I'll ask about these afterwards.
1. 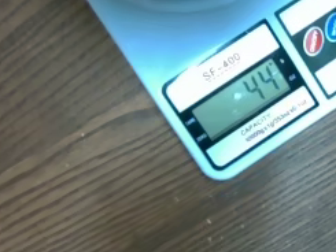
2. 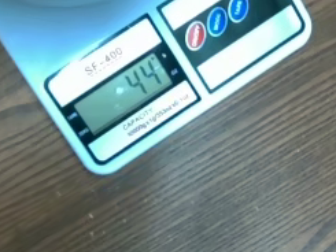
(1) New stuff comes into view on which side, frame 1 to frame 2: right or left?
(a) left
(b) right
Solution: b
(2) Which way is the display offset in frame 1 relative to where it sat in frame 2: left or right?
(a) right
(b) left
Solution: a
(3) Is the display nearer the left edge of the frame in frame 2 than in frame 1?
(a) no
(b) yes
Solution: b
